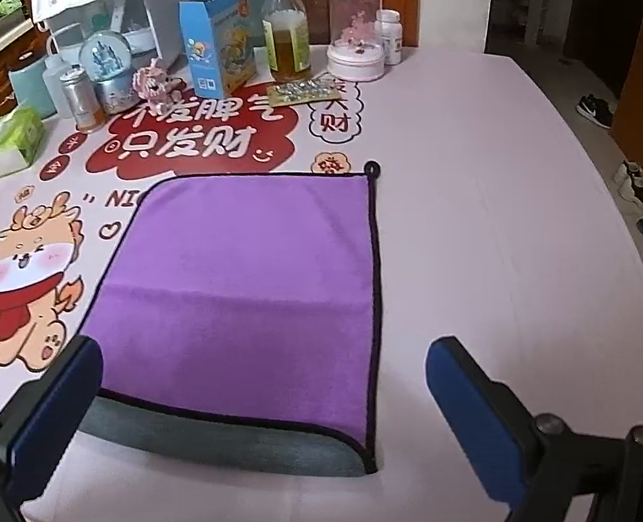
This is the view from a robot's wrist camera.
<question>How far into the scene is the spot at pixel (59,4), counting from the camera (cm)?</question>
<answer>Approximately 50.2cm.</answer>
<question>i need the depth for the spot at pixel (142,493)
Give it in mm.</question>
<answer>260mm from the camera.</answer>
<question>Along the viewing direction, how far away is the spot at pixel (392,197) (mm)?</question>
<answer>Maybe 460mm.</answer>
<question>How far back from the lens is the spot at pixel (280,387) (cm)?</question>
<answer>Somewhere near 32.1cm.</answer>
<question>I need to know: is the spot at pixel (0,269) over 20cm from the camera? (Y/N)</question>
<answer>Y.</answer>
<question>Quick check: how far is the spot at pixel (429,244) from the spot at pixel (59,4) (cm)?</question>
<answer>I'd say 75.8cm.</answer>
